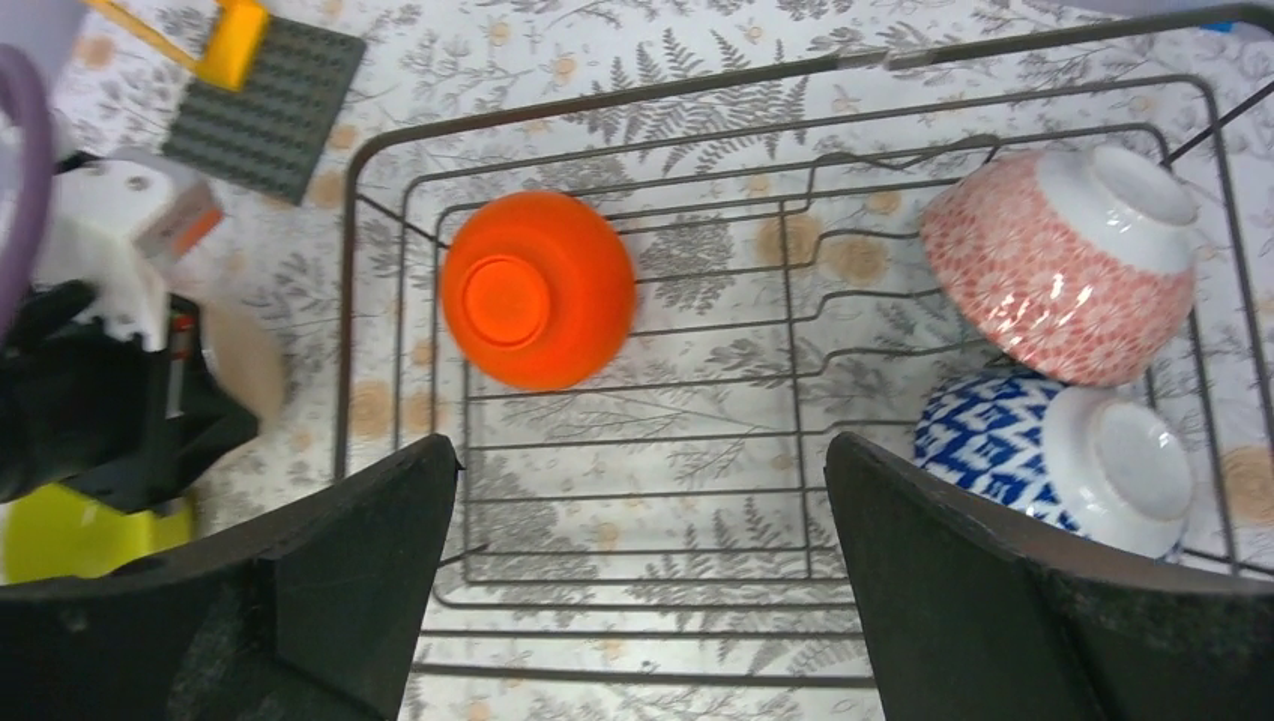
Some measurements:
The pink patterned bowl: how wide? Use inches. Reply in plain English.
The real width of the pink patterned bowl is roughly 4.0 in.

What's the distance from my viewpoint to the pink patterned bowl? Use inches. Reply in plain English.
Along the camera's viewing axis, the pink patterned bowl is 9.6 in out.

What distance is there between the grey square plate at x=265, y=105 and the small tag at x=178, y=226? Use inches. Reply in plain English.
The 3D distance between the grey square plate and the small tag comes to 10.2 in.

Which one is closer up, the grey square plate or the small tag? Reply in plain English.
Looking at the grey square plate and the small tag, what sits nearer the lens is the small tag.

